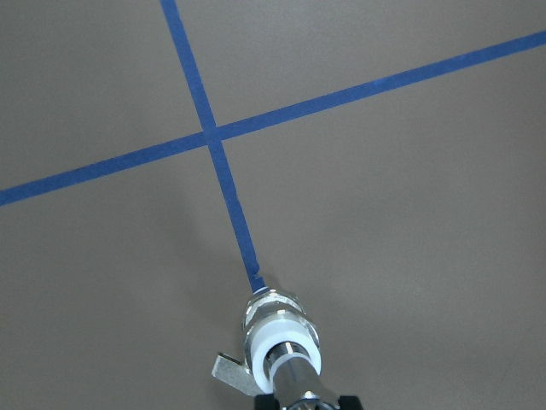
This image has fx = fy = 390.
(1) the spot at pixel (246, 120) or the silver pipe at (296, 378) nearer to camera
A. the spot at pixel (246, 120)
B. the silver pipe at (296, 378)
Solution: B
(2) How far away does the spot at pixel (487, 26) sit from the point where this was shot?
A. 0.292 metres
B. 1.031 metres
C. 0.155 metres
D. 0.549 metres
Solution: A
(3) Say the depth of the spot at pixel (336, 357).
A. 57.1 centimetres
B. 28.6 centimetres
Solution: B
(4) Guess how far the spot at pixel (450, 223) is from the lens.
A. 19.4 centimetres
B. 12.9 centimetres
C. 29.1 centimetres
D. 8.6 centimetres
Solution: C
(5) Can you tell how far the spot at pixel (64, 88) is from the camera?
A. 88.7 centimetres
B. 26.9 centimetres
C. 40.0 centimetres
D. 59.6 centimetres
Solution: B
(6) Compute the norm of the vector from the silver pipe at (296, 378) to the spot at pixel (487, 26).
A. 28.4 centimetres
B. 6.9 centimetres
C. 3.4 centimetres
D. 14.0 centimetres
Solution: A
